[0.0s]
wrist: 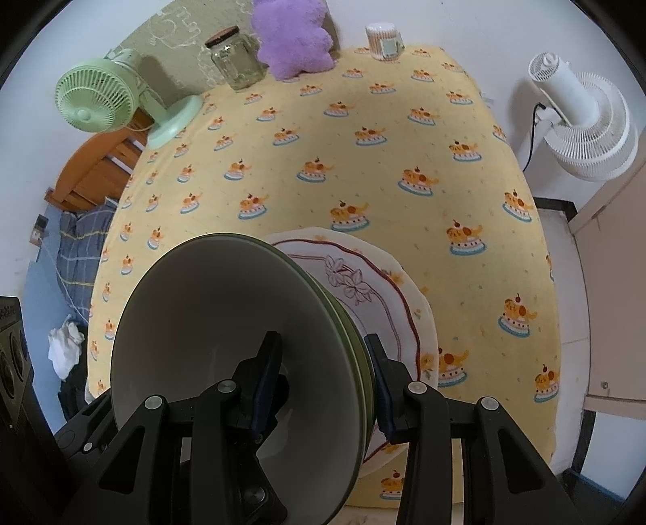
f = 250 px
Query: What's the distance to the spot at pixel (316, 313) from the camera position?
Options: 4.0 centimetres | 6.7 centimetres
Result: 6.7 centimetres
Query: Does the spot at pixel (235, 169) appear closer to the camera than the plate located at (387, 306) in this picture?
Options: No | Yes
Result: No
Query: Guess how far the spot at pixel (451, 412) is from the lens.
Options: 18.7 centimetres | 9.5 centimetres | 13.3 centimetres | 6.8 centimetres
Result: 6.8 centimetres
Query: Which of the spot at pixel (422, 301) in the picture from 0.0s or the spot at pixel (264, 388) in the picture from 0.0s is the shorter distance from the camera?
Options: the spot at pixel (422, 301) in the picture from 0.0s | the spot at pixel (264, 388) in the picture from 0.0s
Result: the spot at pixel (264, 388) in the picture from 0.0s
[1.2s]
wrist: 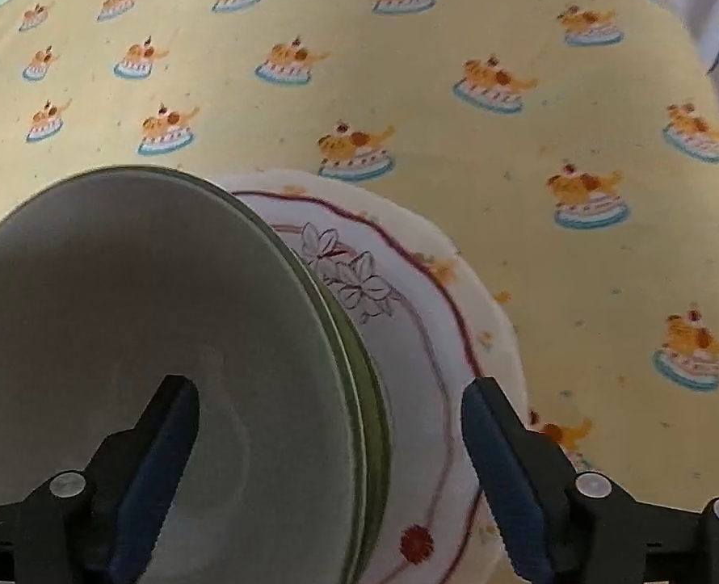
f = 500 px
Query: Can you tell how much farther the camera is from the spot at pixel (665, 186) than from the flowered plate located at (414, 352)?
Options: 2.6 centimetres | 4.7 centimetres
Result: 4.7 centimetres
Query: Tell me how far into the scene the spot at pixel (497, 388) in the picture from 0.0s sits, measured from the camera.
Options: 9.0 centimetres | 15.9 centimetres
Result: 15.9 centimetres
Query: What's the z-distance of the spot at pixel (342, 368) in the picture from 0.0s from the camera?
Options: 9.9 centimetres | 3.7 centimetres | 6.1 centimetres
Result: 6.1 centimetres
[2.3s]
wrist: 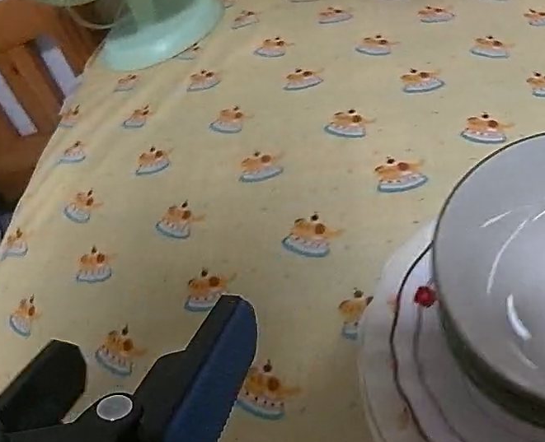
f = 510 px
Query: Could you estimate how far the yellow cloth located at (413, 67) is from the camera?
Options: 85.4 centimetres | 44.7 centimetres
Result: 44.7 centimetres
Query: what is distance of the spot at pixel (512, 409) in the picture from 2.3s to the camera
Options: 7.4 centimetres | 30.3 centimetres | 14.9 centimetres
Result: 14.9 centimetres
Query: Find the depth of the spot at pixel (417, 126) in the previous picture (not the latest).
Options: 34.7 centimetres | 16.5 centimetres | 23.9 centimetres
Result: 23.9 centimetres
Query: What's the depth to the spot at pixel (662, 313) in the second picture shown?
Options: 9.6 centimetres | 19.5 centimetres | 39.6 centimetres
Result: 19.5 centimetres
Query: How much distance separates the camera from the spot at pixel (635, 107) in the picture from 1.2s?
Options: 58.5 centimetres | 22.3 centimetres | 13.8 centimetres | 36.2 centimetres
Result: 22.3 centimetres
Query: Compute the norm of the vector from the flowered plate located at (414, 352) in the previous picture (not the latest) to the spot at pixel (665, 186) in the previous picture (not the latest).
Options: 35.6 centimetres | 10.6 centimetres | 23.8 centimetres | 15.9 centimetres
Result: 15.9 centimetres
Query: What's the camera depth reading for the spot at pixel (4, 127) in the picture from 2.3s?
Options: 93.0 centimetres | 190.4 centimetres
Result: 93.0 centimetres
